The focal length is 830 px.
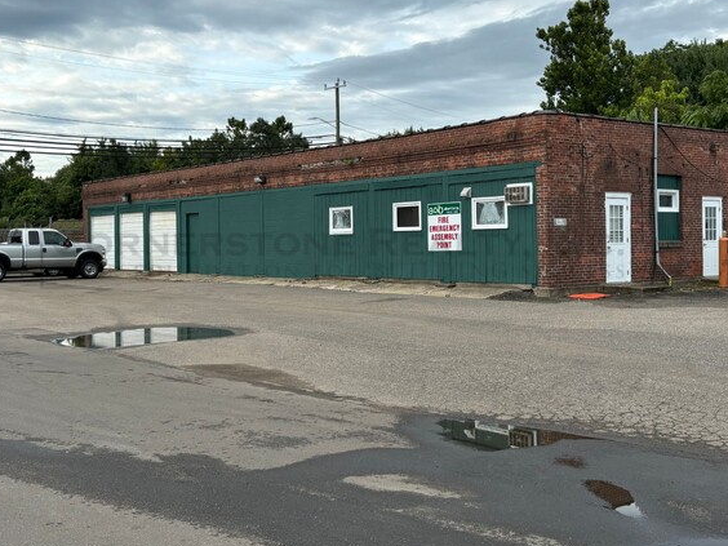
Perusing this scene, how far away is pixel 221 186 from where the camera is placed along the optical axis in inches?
1239

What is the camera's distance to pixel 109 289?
24.8 meters

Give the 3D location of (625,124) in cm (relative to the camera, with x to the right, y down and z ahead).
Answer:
(683, -388, 2179)

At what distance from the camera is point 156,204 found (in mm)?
35317

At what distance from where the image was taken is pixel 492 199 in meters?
21.6

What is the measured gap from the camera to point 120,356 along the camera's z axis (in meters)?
11.5

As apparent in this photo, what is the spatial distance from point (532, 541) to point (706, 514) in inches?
49.4

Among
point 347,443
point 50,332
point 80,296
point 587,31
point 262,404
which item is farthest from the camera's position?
point 587,31

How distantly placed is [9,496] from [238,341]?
7551 mm

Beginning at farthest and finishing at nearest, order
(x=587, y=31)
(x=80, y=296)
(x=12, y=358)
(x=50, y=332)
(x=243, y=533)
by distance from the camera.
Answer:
(x=587, y=31), (x=80, y=296), (x=50, y=332), (x=12, y=358), (x=243, y=533)

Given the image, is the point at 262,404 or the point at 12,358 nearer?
the point at 262,404

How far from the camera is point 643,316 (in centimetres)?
1534

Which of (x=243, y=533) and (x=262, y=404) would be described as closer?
(x=243, y=533)

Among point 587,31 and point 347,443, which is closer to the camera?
point 347,443

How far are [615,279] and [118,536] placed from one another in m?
18.8

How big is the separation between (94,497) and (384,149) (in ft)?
66.1

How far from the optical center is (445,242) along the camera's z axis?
22842 mm

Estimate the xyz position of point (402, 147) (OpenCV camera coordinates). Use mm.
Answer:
(1105, -3638, 24134)

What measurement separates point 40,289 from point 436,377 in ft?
59.9

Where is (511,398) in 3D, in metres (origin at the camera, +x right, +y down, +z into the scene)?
(1.51, 1.28, 8.63)

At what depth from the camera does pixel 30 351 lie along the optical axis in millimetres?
11889

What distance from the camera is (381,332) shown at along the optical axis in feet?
45.5

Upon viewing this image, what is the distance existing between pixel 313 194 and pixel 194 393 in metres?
18.8
